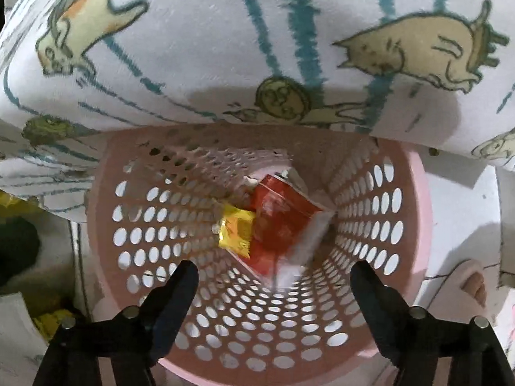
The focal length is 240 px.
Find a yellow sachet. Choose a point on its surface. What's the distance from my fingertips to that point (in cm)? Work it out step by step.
Where the fingertips would meet: pixel (276, 265), depth ≈ 12.9 cm
Yellow sachet: pixel (236, 222), depth ≈ 30.7 cm
Forward = object depth - fingertip depth = 30.7 - 12.9 = 17.8 cm
Right of the fingertips ≈ -5.0 cm
Down from the fingertips ≈ -0.6 cm
Distance = sqrt(forward^2 + right^2 + down^2) = sqrt(17.8^2 + (-5.0)^2 + (-0.6)^2) = 18.5 cm
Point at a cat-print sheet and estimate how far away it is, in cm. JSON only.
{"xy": [258, 3], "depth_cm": 3.4}
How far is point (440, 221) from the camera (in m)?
0.310
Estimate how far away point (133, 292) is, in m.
0.170
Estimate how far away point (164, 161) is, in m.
0.221
